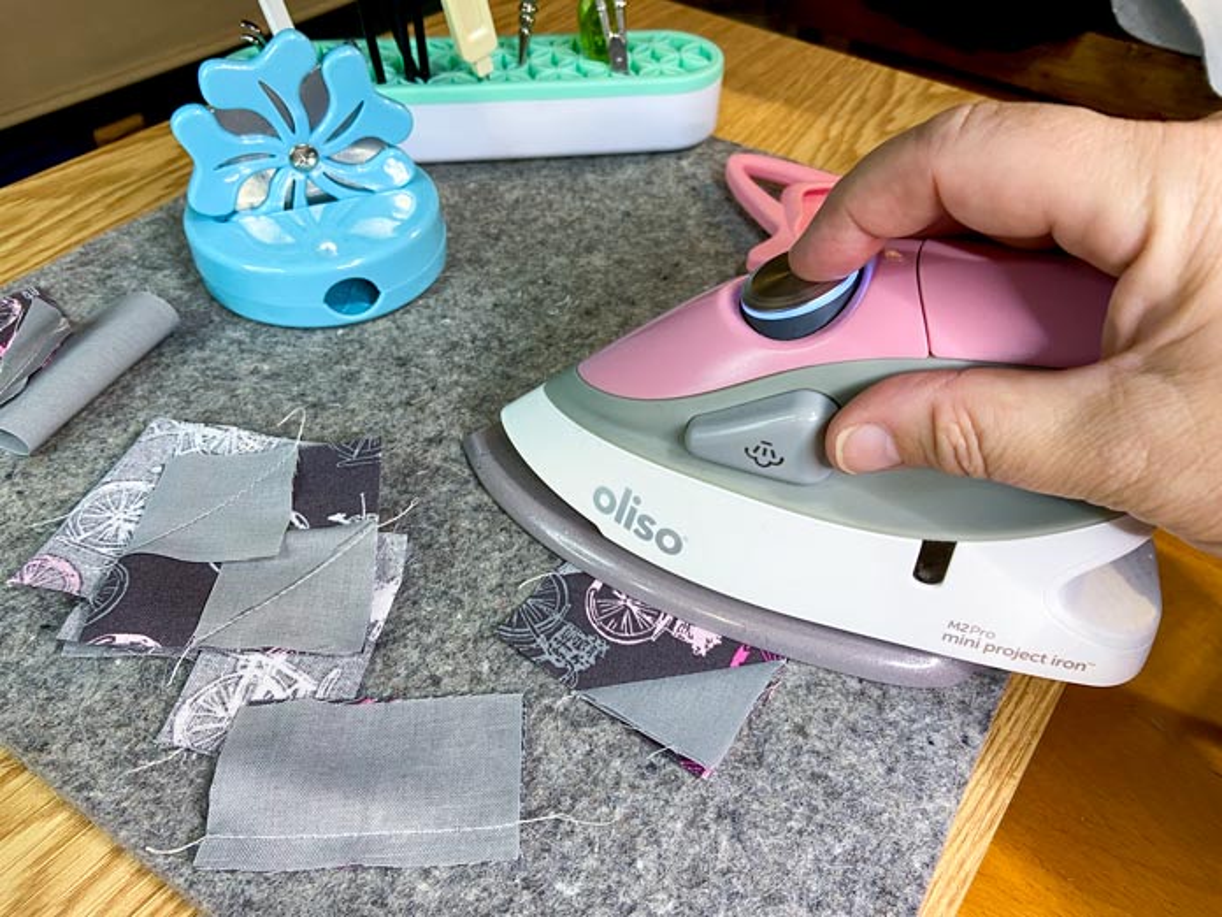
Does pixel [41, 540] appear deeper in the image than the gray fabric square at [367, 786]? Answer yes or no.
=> Yes.
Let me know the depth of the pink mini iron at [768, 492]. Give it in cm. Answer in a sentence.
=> Looking through the camera, the pink mini iron at [768, 492] is about 32.7 cm away.
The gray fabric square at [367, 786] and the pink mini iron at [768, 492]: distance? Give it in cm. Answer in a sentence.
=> A straight line from the gray fabric square at [367, 786] to the pink mini iron at [768, 492] would be 10.4 cm long.
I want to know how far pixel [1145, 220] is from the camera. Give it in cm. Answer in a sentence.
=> Pixel [1145, 220] lies at roughly 28.6 cm from the camera.
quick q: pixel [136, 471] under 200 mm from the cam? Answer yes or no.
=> No.
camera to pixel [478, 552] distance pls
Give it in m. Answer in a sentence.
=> In this image, the depth of pixel [478, 552] is roughly 0.355 m.
